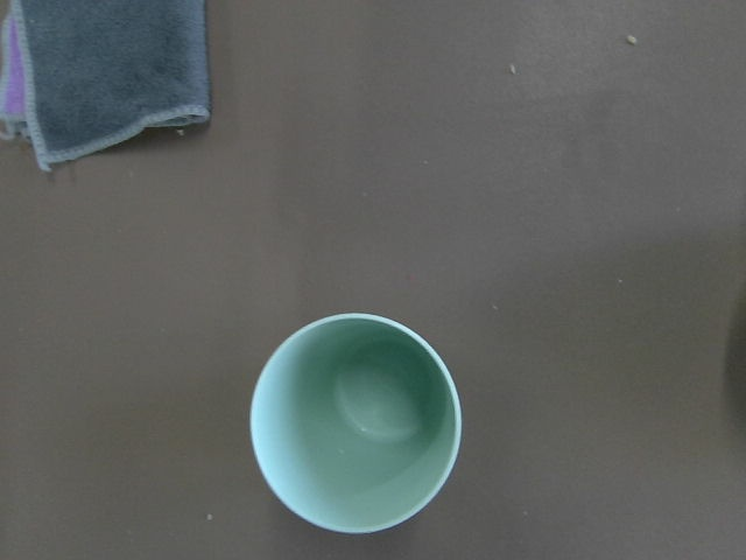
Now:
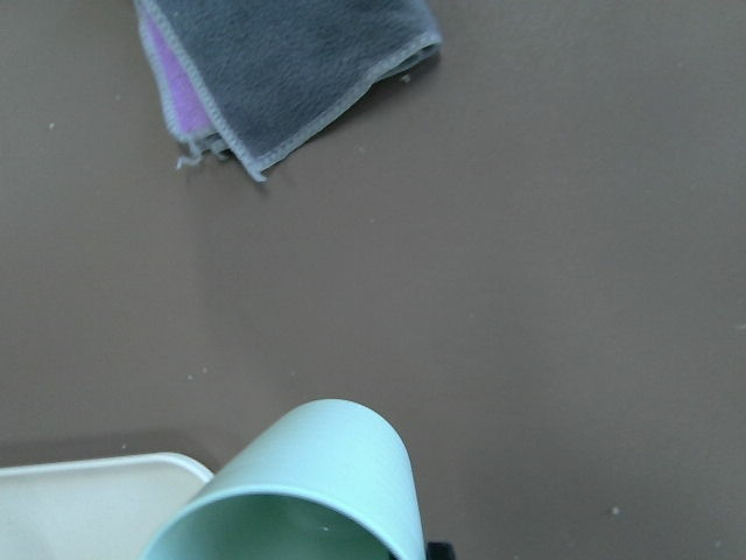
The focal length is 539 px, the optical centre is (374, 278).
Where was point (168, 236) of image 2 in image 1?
out of view
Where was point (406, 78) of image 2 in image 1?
[180, 132]
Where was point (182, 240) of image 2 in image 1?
out of view
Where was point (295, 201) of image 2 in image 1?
[71, 195]
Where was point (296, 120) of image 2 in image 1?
[88, 134]
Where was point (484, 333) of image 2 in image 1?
[168, 347]
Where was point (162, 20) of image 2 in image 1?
[20, 21]
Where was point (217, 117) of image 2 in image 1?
[31, 109]
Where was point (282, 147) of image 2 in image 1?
[75, 150]
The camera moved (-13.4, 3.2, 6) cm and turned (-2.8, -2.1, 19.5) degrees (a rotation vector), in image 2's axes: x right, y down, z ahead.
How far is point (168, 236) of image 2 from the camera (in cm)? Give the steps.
In image 1: out of view, so can't triangulate
Depth ≈ 27.1 cm
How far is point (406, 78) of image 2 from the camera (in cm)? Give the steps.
In image 1: (180, 132)
Lens distortion: small
With the camera's turn undone = (180, 132) rotated by (2.8, 2.1, -19.5) degrees = (158, 176)
Disparity in x = 158 - 406 = -248 px
Pixels from centre = 158 - 374 = -216 px
Depth = (focal length × move right - pixels from centre × move ahead) / disparity = (539 × (-13.4) - (-216) × 6) / (-248) = (-7222.6 - (-1296)) / (-248) = -5926.6 / (-248) = 23.9 cm
